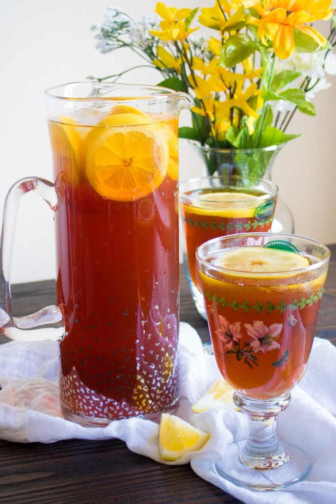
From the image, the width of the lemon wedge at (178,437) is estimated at 1.2 inches.
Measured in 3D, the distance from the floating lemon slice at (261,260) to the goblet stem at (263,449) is 4.6 inches.
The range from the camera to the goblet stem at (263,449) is 24.2 inches.
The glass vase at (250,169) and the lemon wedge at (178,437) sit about 11.4 inches from each other.
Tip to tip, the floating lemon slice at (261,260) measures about 2.3 inches.
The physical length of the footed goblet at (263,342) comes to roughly 6.1 inches.
